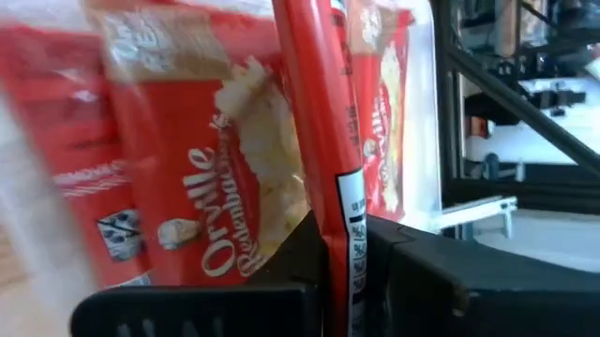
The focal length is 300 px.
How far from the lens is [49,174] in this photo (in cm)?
9.8

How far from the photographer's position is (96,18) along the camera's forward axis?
0.324 ft

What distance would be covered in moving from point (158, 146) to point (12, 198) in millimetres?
45

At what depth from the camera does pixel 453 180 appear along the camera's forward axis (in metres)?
0.500

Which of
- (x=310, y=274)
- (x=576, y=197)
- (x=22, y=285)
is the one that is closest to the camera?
(x=310, y=274)

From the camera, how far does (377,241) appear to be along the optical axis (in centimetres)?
7.3

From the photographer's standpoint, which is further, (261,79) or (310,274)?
(261,79)

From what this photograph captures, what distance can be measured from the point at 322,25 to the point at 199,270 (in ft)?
0.328

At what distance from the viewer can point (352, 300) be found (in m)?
0.076

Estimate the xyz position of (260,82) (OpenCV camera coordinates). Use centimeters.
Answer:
(-1.8, -3.8, 12.9)

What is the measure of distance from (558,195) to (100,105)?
533 mm

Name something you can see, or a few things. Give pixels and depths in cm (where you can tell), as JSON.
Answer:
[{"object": "clear bin", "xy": [433, 112]}, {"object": "narrow red popcorn packet", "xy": [318, 112], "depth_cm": 6.8}, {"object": "wider red bag", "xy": [202, 168], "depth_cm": 11.8}]

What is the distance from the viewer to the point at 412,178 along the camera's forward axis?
0.413 m

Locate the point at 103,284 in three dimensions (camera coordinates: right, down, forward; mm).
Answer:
(-72, 41, 109)

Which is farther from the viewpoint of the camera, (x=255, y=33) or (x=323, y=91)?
(x=255, y=33)

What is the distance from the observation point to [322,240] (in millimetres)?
79

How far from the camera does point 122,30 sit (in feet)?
0.335

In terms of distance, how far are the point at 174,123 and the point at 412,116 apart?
358mm
